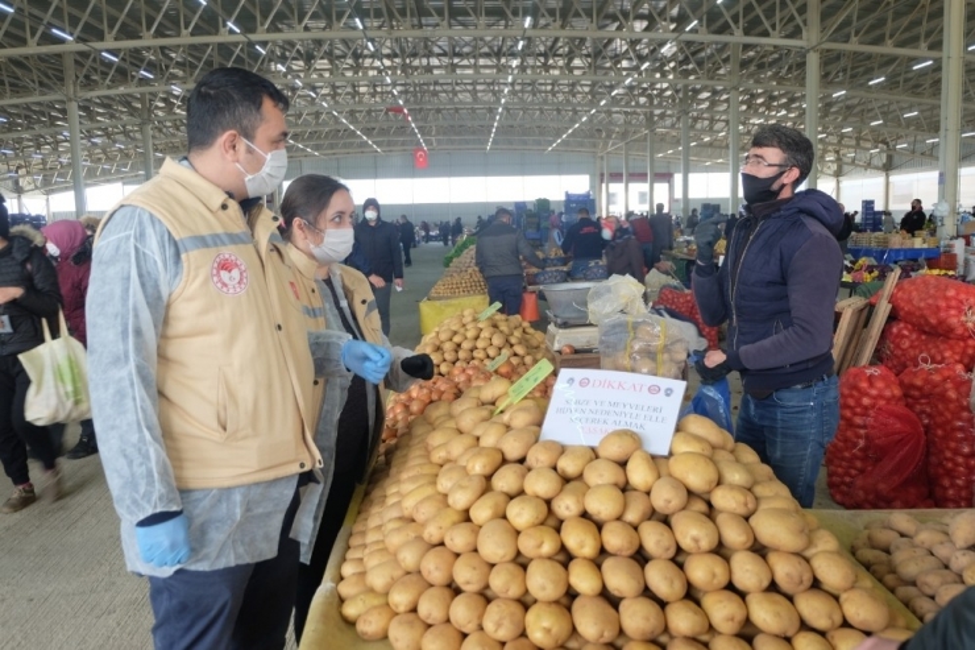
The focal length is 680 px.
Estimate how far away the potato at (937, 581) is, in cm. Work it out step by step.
Edge pixels: (918, 588), (953, 571)
Actual span ≈ 10.2 cm
Span in the image = sqrt((953 - 918)^2 + (588 - 571)^2) = 39 px
Distance from the camera = focal length * actual span / span in the image = 680 * 10.2 / 39 = 177.8 cm
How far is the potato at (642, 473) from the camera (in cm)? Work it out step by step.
Edge pixels: (651, 456), (630, 486)
Actual span ≈ 8.9 cm
Span in the image = sqrt((651 - 630)^2 + (486 - 456)^2) = 37 px
Distance from the camera = focal length * actual span / span in the image = 680 * 8.9 / 37 = 163.6 cm
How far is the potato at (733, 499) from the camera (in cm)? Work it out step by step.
Edge pixels: (710, 494), (756, 506)
Actual span ≈ 11.2 cm
Span in the image = sqrt((756 - 710)^2 + (506 - 494)^2) = 48 px
Distance from the camera = focal length * actual span / span in the image = 680 * 11.2 / 48 = 158.7 cm
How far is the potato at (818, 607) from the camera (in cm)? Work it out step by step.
Edge pixels: (809, 588), (827, 631)
Actual span ≈ 9.6 cm
Span in the image = sqrt((827 - 809)^2 + (631 - 588)^2) = 47 px
Distance from the camera = focal length * actual span / span in the image = 680 * 9.6 / 47 = 138.9 cm
